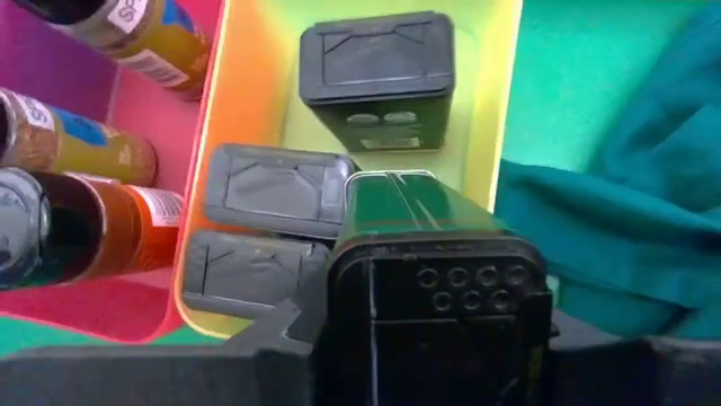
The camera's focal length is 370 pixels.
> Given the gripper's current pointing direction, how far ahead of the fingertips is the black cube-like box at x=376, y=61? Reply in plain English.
Along the gripper's pointing direction, the black cube-like box at x=376, y=61 lies ahead of the fingertips by 4.6 centimetres.
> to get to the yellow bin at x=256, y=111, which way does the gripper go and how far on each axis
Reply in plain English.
Expressed in the hand's own frame, the displacement to the yellow bin at x=256, y=111 is 6.9 centimetres left, 3.5 centimetres up and 10.3 centimetres forward.
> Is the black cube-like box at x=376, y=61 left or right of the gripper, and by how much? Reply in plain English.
The off-center distance of the black cube-like box at x=376, y=61 from the gripper centerline is 0.7 centimetres left.
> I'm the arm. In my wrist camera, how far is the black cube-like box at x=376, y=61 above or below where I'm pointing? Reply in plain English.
In the tool frame, the up-or-down offset from the tool line to the black cube-like box at x=376, y=61 is 5.8 centimetres up.
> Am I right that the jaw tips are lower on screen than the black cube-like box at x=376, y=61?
Yes.
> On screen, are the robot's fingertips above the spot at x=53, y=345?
Yes.
